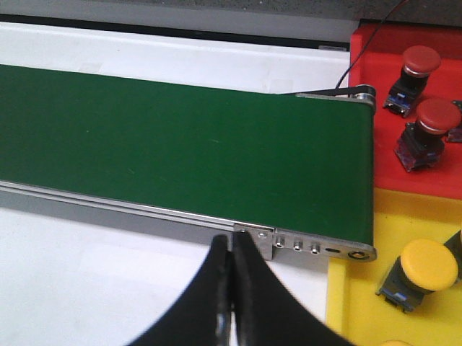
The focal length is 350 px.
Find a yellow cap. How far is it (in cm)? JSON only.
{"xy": [429, 264], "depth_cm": 25.6}
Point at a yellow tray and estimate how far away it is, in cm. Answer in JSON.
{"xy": [359, 315], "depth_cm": 31.0}
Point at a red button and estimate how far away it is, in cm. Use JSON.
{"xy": [422, 59], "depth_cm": 37.2}
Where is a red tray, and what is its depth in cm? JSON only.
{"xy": [377, 68], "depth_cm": 47.8}
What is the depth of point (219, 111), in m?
0.363
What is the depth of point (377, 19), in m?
0.448
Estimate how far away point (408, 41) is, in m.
0.469
